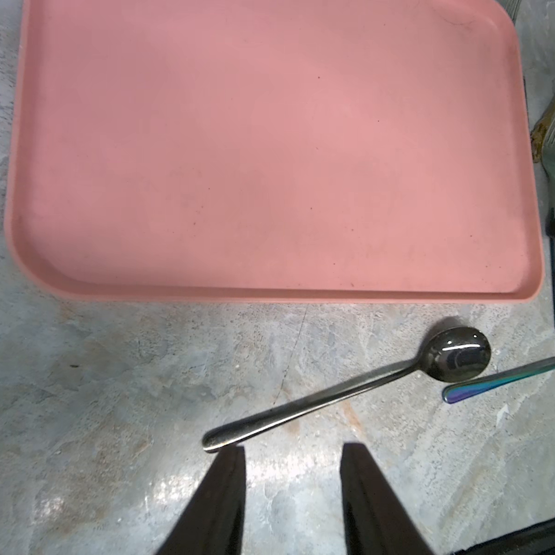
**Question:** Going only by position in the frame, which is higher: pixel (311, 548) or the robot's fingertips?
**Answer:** The robot's fingertips.

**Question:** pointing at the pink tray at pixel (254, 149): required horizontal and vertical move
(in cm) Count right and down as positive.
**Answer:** [-2.6, -6.8]

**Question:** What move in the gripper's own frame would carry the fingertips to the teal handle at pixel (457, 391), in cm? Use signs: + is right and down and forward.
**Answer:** [12.4, 9.0, 11.3]

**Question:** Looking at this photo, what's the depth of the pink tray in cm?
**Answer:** 19.9

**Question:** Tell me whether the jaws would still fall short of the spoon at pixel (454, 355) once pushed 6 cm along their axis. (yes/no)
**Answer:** Yes.

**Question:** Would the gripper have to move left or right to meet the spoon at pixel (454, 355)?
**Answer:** right

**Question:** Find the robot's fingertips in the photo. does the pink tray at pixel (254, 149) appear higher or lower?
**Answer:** Higher.

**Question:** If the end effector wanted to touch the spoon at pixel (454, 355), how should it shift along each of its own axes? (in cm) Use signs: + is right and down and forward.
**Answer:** [11.3, 5.6, 11.1]

